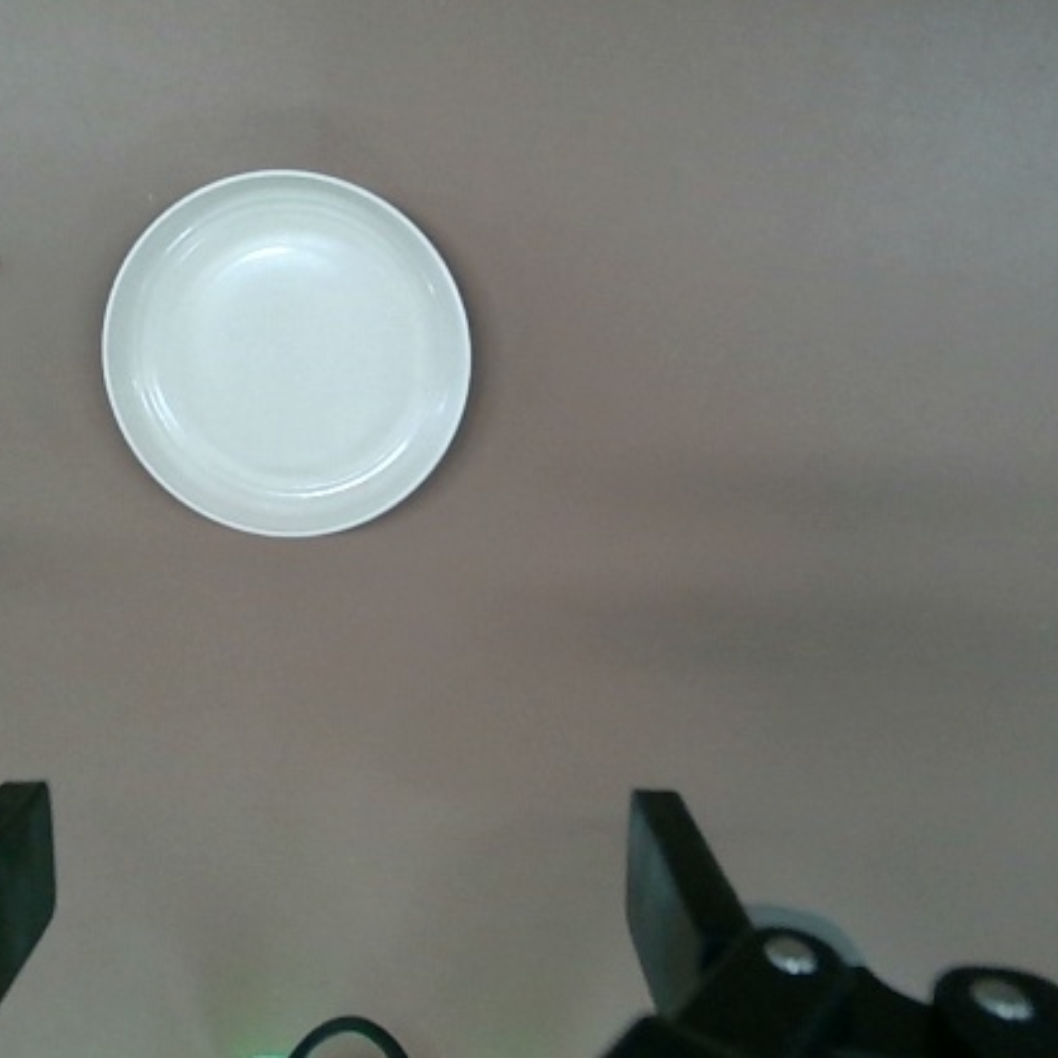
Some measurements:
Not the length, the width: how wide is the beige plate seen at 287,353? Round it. about 20 cm
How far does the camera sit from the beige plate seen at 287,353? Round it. about 55 cm
